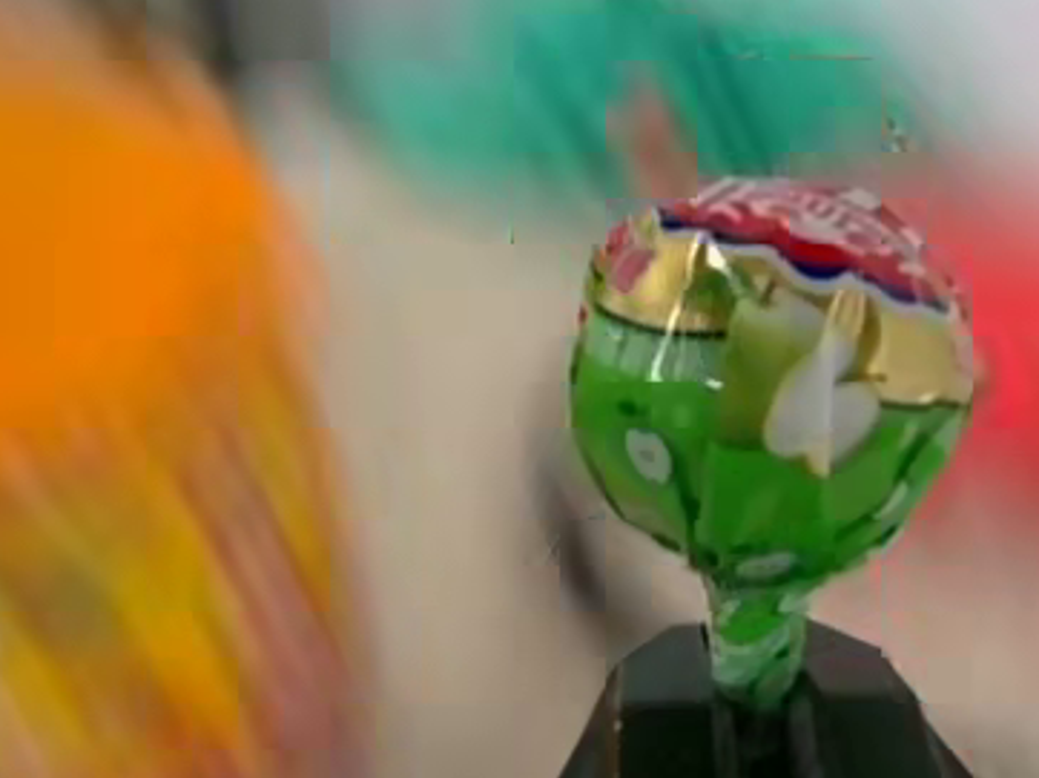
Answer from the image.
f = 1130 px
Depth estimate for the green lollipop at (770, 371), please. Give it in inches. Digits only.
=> 2.7
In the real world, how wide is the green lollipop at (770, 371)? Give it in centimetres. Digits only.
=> 2.6
